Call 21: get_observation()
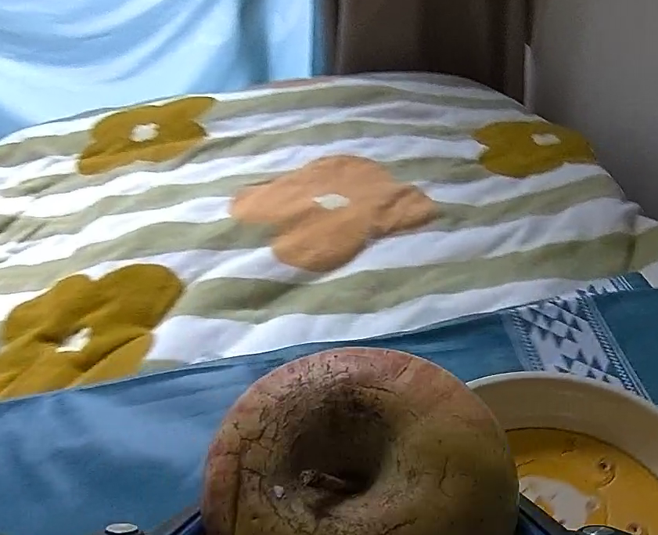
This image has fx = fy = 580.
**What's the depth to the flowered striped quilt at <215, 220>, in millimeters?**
847

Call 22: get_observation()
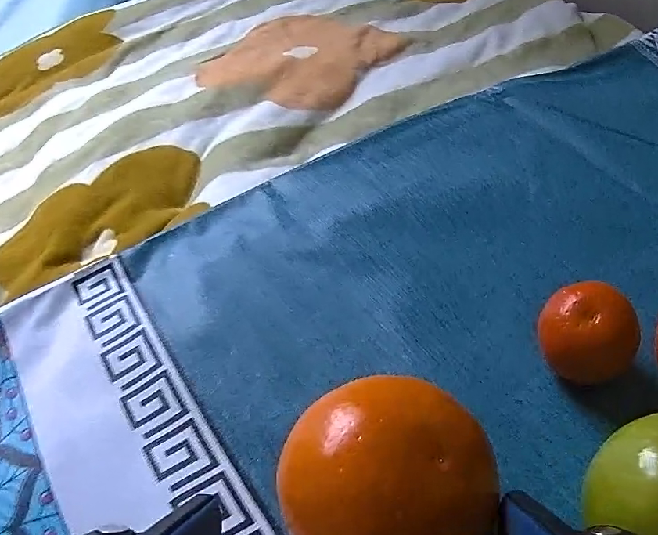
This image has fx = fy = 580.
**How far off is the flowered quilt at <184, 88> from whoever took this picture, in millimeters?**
767

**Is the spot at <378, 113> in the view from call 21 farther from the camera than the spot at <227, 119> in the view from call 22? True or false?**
true

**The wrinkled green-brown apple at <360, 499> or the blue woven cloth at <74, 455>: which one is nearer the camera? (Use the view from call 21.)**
wrinkled green-brown apple

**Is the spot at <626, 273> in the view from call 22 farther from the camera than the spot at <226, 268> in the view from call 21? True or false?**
false

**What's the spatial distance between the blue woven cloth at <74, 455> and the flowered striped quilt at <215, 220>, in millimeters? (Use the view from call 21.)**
562

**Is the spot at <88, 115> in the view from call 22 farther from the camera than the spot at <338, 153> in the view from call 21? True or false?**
false

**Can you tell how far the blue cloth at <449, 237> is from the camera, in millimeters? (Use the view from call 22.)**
256

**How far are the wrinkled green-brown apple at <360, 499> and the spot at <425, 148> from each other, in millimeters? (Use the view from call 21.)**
949

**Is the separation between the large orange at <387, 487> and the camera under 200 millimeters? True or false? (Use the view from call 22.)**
true

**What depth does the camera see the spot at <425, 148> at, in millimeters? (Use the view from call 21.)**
1003

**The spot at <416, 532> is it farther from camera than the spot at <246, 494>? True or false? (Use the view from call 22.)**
false

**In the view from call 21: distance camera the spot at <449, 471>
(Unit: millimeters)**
103

